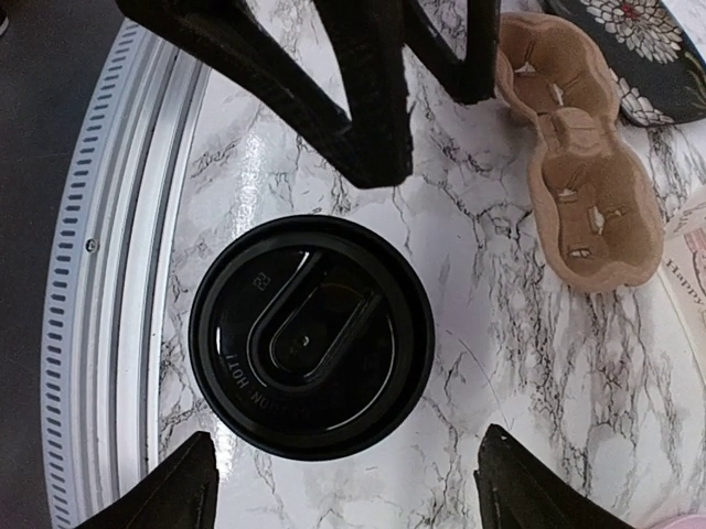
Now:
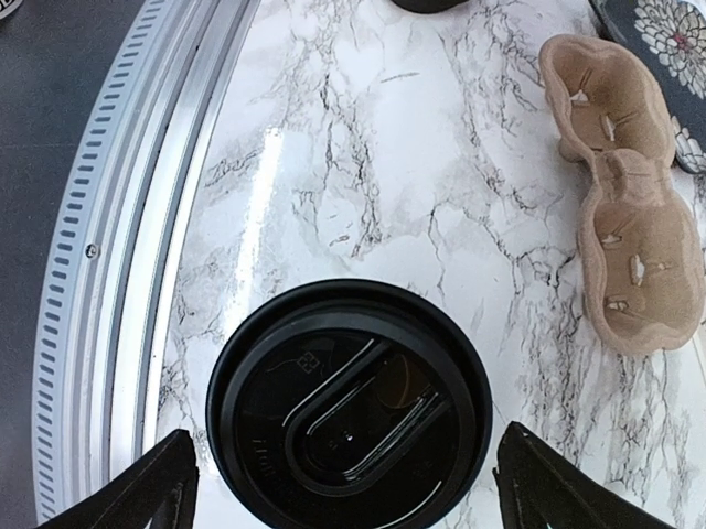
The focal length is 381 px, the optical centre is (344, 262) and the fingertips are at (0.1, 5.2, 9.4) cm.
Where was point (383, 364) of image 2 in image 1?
[323, 275]
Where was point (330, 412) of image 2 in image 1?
[286, 322]
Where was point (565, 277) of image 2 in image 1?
[525, 229]
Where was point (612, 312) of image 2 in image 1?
[575, 258]
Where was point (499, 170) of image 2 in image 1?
[453, 139]
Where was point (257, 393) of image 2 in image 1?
[225, 316]
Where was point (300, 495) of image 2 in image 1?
[271, 400]
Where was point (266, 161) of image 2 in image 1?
[243, 150]
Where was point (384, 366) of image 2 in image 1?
[325, 277]
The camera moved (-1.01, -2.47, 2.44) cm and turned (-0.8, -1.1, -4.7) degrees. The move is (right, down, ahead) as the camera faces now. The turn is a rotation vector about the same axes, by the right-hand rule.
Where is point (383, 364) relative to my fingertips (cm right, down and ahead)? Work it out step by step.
Match in image 1: (323, 275)
Lens distortion: small
Without the rotation = (323, 275) rotated by (0.8, 1.1, 4.7) degrees = (330, 268)
Shift in y = 268 - 364 = -96 px
Pixels from centre = 268 - 262 = 6 px
Depth = (focal length * move down - pixels from centre * move ahead) / shift = (381 * (-2.47) - 6 * 2.44) / (-96) = (-941.07 - 14.64) / (-96) = -955.71 / (-96) = 10.0 cm
Right of the camera = (x - centre x) * depth / focal length = (383 - 344) * 10.0 / 381 = 1.0 cm
Down from the camera = (y - centre y) * depth / focal length = (364 - 262) * 10.0 / 381 = 2.7 cm
From the fingertips = (right, down, depth) - fingertips = (1.0, 2.7, 10.0) - (0.1, 5.2, 9.4) = (0.9, -2.5, 0.6) cm
Would closing now pinch that exact spot? no
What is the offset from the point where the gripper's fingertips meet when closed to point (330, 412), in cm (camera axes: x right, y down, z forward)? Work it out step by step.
Match in image 1: (286, 322)
Lens distortion: small
Without the rotation = (286, 322) rotated by (0.8, 1.1, 4.7) degrees = (289, 312)
Shift in y = 312 - 412 = -100 px
Pixels from centre = 312 - 262 = 50 px
Depth = (focal length * move down - pixels from centre * move ahead) / shift = (381 * (-2.47) - 50 * 2.44) / (-100) = (-941.07 - 122) / (-100) = -1063.07 / (-100) = 10.6 cm
Right of the camera: about -0.4 cm
Down from the camera: about 4.4 cm
From the fingertips = (right, down, depth) - fingertips = (-0.4, 4.4, 10.6) - (0.1, 5.2, 9.4) = (-0.5, -0.8, 1.2) cm
Would closing now pinch that exact spot? maybe
